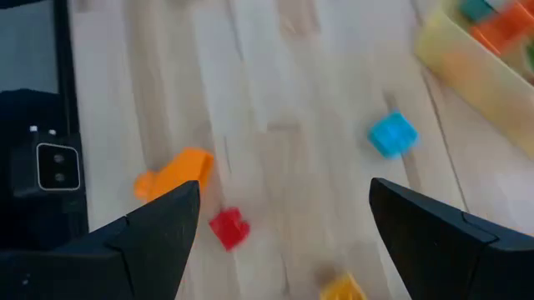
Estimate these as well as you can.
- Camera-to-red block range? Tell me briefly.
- Roughly 233 millimeters from the viewpoint.
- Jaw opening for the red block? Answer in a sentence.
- It's about 26 millimeters across.
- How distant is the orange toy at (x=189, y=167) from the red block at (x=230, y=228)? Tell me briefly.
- Estimated: 66 millimeters.
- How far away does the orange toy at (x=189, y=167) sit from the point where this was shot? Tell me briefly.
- 244 millimeters.
